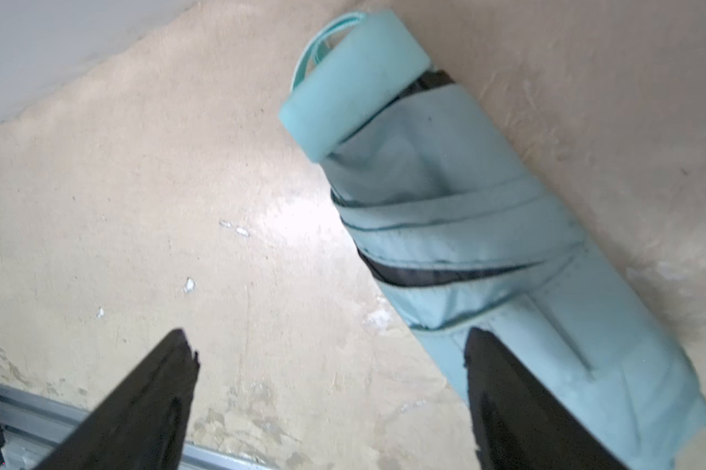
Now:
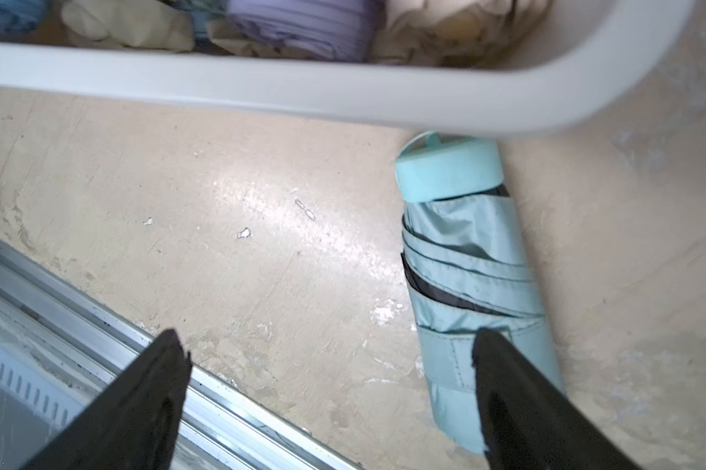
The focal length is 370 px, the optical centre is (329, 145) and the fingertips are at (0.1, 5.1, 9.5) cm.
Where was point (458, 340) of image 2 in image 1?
[458, 334]
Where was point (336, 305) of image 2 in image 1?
[321, 329]
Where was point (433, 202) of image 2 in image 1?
[343, 146]
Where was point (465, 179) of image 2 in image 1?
[365, 91]
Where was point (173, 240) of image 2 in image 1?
[130, 323]
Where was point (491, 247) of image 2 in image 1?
[448, 174]
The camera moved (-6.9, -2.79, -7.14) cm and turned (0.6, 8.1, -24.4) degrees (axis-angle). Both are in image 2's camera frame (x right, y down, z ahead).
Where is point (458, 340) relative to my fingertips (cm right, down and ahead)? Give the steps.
Same point in image 1: (458, 334)
Lens distortion: small
Without the rotation = (458, 334) rotated by (-0.6, -8.1, 24.4) degrees = (316, 360)
Disparity in x = 316 - 458 = -142 px
Pixels from centre = 316 - 329 = -13 px
Depth = (focal length * move right - pixels from centre * move ahead) / disparity = (370 * (-6.9) - (-13) * (-7.14)) / (-142) = (-2553 - 92.82) / (-142) = -2645.82 / (-142) = 18.6 cm
Right of the camera: about 6.5 cm
Down from the camera: about 9.2 cm
Offset = (right, down, depth) - fingertips = (6.5, 9.2, 18.6) - (0.1, 5.1, 9.5) = (6.4, 4.1, 9.1) cm
Would closing now pinch that exact spot? no
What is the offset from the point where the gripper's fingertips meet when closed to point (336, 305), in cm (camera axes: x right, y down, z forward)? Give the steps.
Same point in image 1: (321, 329)
Lens distortion: small
Without the rotation = (321, 329) rotated by (-0.6, -8.1, 24.4) degrees = (190, 307)
Disparity in x = 190 - 336 = -146 px
Pixels from centre = 190 - 329 = -139 px
Depth = (focal length * move right - pixels from centre * move ahead) / disparity = (370 * (-6.9) - (-139) * (-7.14)) / (-146) = (-2553 - 992.46) / (-146) = -3545.46 / (-146) = 24.3 cm
Right of the camera: about 0.4 cm
Down from the camera: about 9.7 cm
Offset = (right, down, depth) - fingertips = (0.4, 9.7, 24.3) - (0.1, 5.1, 9.5) = (0.3, 4.6, 14.8) cm
Would closing now pinch that exact spot? no
